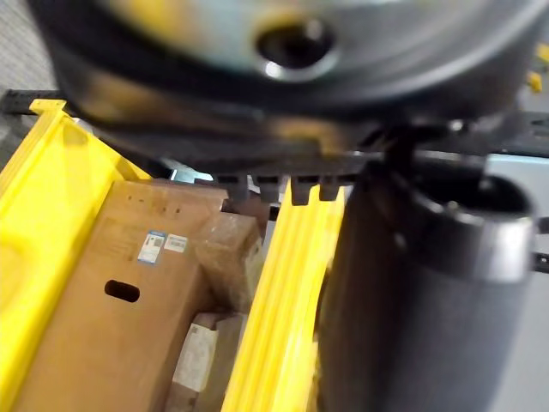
From the lens, the spot at pixel 238,358 is about 22.4 centimeters away.
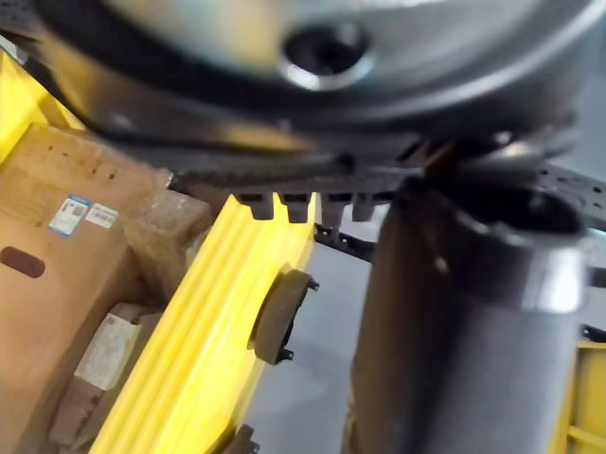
From the lens, the spot at pixel 39,391 is about 36.7 centimeters away.
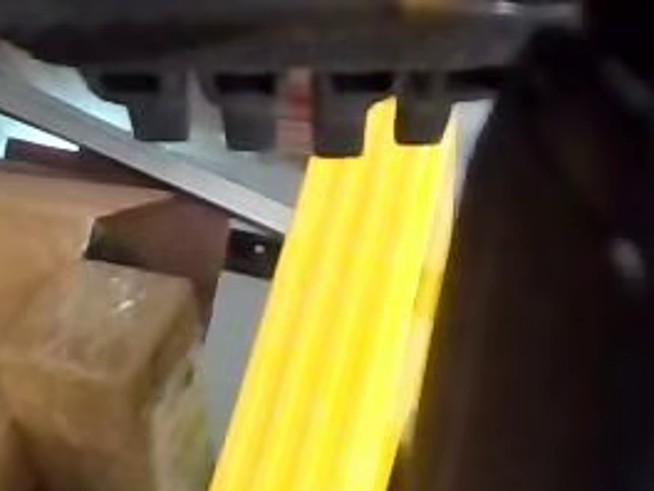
From the lens, the spot at pixel 474,23 is about 5.9 centimeters away.
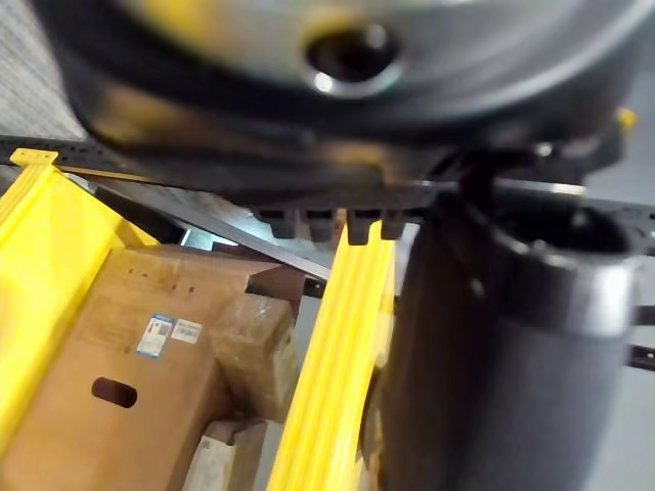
From the lens, the spot at pixel 71,272 is about 51.5 centimeters away.
